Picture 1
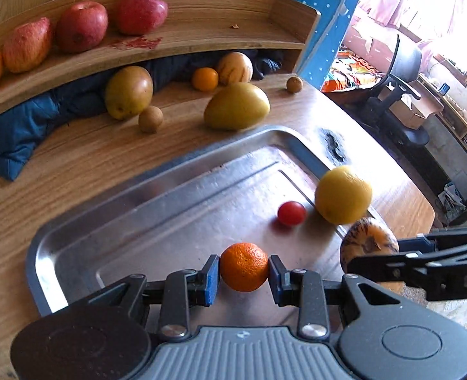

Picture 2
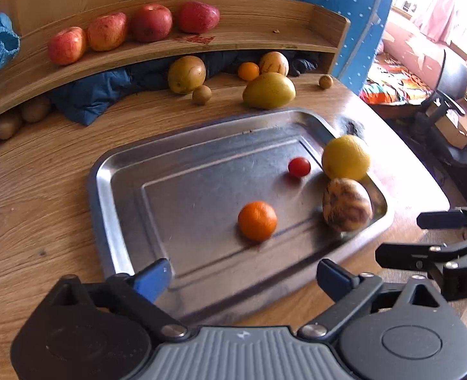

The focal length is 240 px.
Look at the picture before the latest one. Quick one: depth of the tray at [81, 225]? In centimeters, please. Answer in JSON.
{"estimate_cm": 15.5}

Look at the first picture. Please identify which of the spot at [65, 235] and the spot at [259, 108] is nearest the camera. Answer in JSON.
{"estimate": "spot at [65, 235]"}

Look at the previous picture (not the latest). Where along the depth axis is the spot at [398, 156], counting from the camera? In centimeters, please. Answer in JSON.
{"estimate_cm": 161.8}

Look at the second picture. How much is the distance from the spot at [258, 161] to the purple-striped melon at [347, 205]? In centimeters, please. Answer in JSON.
{"estimate_cm": 11.3}

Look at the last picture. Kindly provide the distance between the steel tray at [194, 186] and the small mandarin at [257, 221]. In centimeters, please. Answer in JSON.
{"estimate_cm": 7.7}

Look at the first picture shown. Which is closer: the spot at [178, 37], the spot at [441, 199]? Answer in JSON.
{"estimate": "spot at [178, 37]"}

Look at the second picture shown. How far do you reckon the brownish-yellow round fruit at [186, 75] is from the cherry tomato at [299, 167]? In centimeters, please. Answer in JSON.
{"estimate_cm": 19.4}

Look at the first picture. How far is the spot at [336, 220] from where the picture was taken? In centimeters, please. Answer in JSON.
{"estimate_cm": 19.9}

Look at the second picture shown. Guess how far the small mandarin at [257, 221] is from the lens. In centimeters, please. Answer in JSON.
{"estimate_cm": 19.3}

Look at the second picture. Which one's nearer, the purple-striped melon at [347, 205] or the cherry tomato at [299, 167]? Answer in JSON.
{"estimate": "purple-striped melon"}

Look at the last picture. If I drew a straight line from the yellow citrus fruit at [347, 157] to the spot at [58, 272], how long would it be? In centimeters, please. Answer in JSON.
{"estimate_cm": 30.3}

